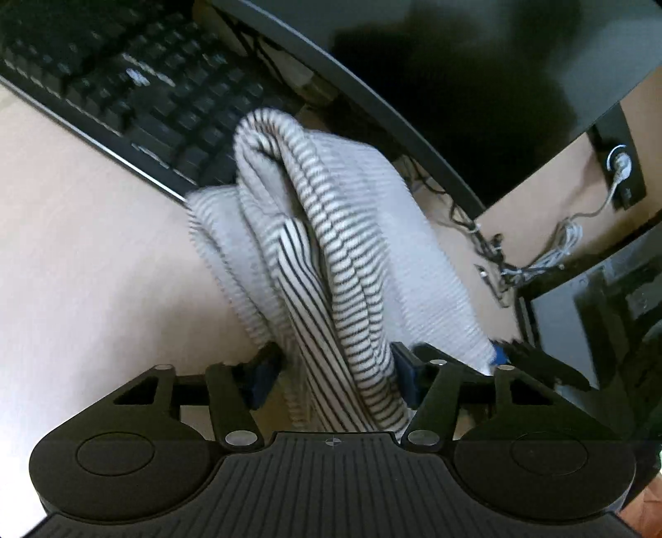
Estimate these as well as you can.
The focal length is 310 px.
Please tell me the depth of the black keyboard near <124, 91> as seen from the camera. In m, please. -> About 0.125m
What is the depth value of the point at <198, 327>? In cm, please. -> About 14.1cm
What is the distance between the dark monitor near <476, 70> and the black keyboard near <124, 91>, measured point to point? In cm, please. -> About 21.7cm
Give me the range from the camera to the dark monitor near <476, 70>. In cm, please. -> About 15.7cm
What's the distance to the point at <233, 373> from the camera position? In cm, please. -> About 9.7cm
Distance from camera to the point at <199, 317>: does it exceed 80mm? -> Yes
